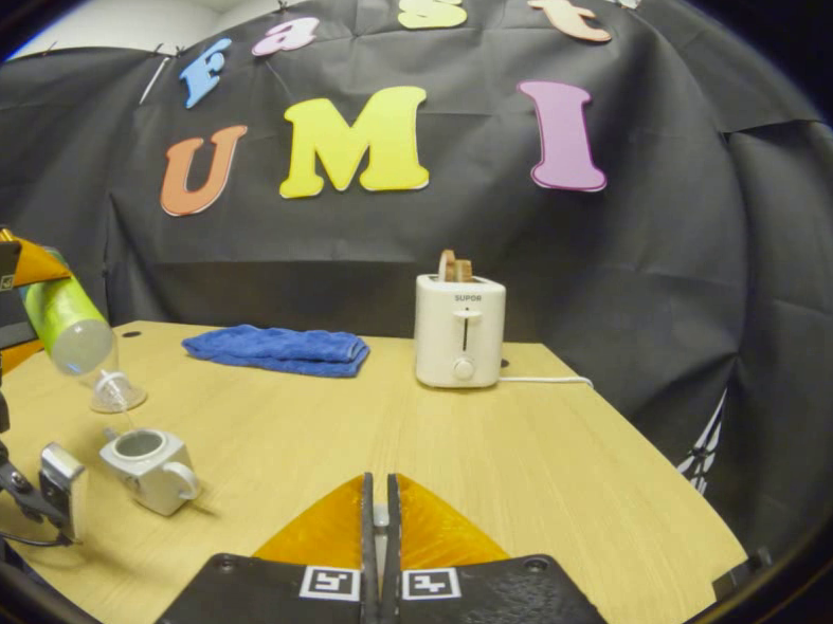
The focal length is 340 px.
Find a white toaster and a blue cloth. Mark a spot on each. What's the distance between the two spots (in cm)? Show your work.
White toaster: pixel (460, 307), depth ≈ 44.4 cm
Blue cloth: pixel (324, 354), depth ≈ 56.0 cm
Offset across the image ≈ 22.1 cm
Depth offset = 56.0 − 44.4 = 11.6 cm
Distance = √(offset across the image² + depth offset²) = √(22.1² + 11.6²) = 25.0 cm
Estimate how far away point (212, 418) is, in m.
0.363
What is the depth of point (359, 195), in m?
0.673
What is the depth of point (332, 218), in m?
0.698
